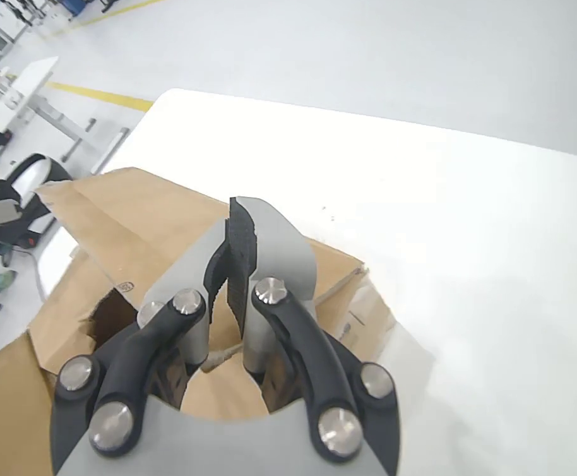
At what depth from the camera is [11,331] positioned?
1604mm

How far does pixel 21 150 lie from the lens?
2954 mm

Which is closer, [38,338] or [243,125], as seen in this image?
[38,338]

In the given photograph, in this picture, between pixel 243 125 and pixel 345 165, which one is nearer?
pixel 345 165

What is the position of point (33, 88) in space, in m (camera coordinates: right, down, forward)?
(-1.480, -0.871, 1.452)

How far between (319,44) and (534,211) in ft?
4.976

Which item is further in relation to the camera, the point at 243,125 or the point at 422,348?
the point at 243,125

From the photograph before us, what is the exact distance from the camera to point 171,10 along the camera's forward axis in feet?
8.646

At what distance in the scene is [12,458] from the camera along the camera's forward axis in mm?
217

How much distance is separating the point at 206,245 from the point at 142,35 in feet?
11.884

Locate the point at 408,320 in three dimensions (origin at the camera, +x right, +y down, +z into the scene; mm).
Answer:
(112, 79, 318)

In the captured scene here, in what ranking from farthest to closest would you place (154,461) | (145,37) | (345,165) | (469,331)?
(145,37)
(345,165)
(469,331)
(154,461)

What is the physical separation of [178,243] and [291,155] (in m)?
0.312

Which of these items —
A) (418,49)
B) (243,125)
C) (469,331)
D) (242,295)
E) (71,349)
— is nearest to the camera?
(242,295)

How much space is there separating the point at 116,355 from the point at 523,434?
31.4 cm

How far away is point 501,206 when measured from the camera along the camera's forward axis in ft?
1.063

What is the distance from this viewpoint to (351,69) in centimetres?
133.3

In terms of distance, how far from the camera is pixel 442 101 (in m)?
1.101

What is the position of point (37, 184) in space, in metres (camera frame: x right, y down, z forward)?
(-1.668, -0.354, 1.724)

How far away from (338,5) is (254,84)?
603 mm

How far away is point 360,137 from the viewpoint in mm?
426

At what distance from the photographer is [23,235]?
177.2 cm

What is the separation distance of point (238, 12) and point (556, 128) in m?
2.007
